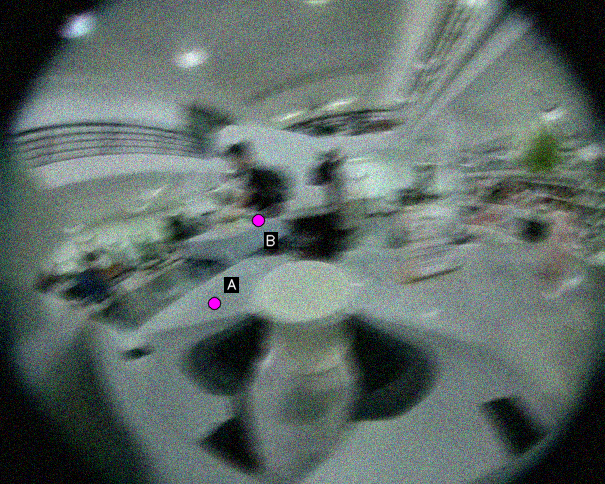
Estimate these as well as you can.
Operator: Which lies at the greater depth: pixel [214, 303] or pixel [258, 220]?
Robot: Pixel [258, 220].
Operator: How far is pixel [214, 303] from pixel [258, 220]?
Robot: 1137 millimeters.
